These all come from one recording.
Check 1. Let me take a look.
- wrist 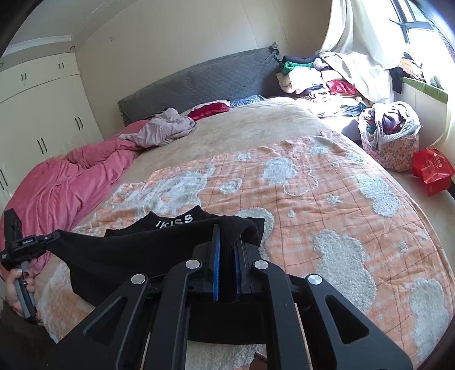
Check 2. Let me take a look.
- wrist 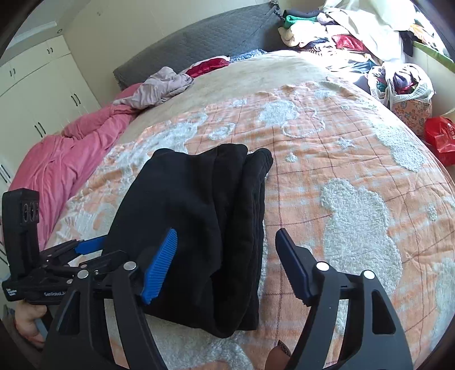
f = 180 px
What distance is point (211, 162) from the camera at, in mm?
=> 215 millimeters.
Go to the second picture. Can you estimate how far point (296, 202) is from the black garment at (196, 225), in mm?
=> About 120 millimeters, straight-line.
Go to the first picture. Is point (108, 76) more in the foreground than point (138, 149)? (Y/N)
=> N
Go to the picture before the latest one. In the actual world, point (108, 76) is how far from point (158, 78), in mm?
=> The distance is about 947 millimeters.
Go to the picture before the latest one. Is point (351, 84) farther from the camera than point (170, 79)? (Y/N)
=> N
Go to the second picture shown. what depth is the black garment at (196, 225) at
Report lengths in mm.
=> Approximately 150 millimeters.
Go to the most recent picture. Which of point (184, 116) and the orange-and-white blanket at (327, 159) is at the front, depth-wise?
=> Pretty sure it's the orange-and-white blanket at (327, 159).
